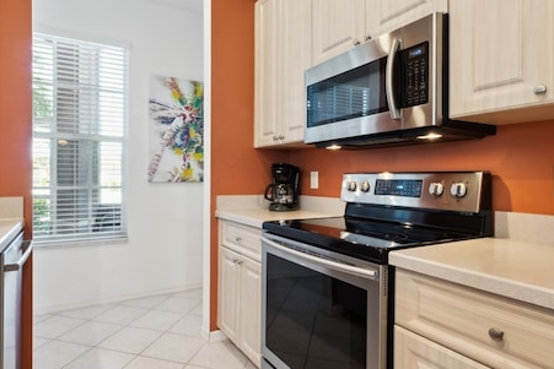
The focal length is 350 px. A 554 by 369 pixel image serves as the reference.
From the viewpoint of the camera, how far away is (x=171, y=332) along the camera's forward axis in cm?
254

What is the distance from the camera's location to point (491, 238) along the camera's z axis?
1447 mm

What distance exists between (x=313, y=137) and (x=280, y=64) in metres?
0.64

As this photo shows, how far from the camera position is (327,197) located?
2.36m

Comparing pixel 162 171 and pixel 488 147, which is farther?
pixel 162 171

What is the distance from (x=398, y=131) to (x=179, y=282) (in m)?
2.73

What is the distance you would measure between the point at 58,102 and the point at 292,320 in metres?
2.69

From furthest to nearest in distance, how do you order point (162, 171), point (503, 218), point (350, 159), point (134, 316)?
point (162, 171) > point (134, 316) > point (350, 159) > point (503, 218)

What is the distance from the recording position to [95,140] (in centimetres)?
307

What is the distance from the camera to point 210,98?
2.37 meters

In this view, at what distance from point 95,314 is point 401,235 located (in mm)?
2581

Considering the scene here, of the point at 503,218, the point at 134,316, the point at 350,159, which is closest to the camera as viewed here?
the point at 503,218

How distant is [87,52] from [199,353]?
2670mm

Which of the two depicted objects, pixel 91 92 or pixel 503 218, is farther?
pixel 91 92

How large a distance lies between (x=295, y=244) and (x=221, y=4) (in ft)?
5.99

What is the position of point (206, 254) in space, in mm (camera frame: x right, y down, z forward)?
(-488, 480, 2411)

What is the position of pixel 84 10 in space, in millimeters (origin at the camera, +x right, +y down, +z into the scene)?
(-1693, -1528, 2956)

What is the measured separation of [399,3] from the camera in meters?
1.50

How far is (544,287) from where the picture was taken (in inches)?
32.6

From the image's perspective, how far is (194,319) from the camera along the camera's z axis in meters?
2.80

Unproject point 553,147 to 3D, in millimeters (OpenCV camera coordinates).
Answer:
(975, -132, 1342)

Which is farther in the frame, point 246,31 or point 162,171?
point 162,171

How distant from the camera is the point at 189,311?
2.96 metres
